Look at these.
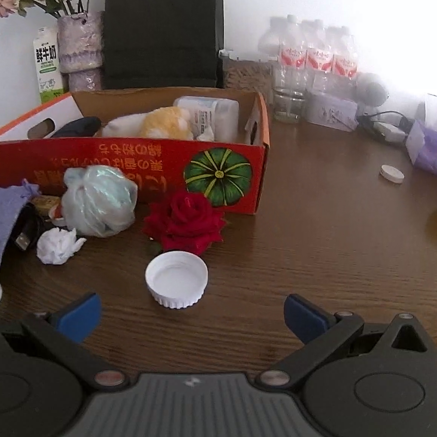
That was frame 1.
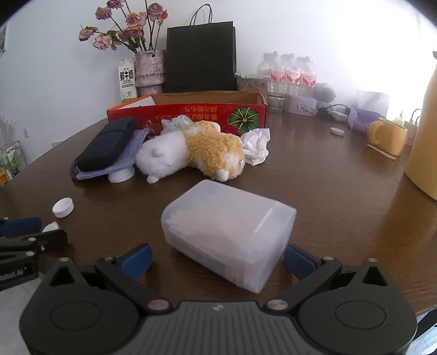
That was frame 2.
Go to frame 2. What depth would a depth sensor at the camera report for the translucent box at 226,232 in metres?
0.126 meters
